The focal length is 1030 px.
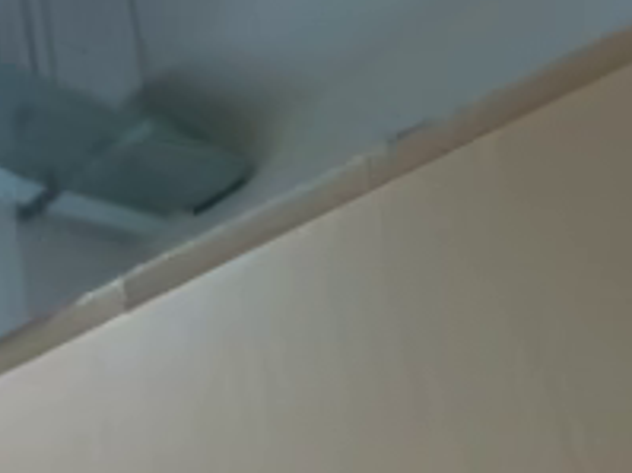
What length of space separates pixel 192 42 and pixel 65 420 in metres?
2.305

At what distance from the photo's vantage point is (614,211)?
0.471 meters

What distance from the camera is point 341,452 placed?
0.544 m

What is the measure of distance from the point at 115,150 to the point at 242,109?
39.2 cm

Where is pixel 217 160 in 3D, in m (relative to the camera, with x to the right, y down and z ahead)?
(-0.270, -0.223, 3.077)

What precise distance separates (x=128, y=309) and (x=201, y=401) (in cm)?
9.4

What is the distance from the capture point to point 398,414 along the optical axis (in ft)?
1.722

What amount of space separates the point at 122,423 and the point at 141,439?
2.1cm

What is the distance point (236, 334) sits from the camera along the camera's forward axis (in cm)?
61.1

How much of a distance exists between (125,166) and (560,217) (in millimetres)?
2597

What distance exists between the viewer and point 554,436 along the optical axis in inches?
18.30

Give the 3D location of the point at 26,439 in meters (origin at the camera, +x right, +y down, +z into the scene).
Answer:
(-0.181, 0.130, 0.705)

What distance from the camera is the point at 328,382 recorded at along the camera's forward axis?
22.02 inches

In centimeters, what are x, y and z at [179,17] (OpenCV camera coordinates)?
(-34.9, -58.4, 281.6)

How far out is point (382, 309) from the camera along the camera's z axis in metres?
0.546

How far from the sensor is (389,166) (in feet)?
1.870

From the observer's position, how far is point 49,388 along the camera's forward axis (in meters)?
0.704

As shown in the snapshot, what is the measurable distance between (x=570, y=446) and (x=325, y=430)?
0.144 m
